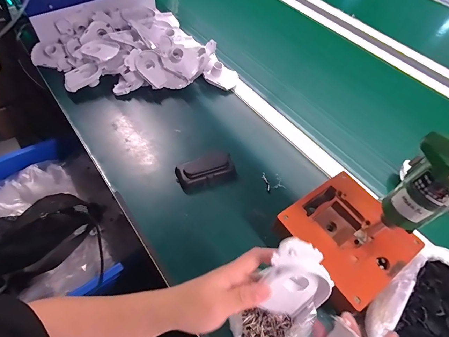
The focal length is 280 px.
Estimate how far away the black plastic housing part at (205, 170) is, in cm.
52.4
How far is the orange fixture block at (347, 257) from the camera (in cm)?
42.1
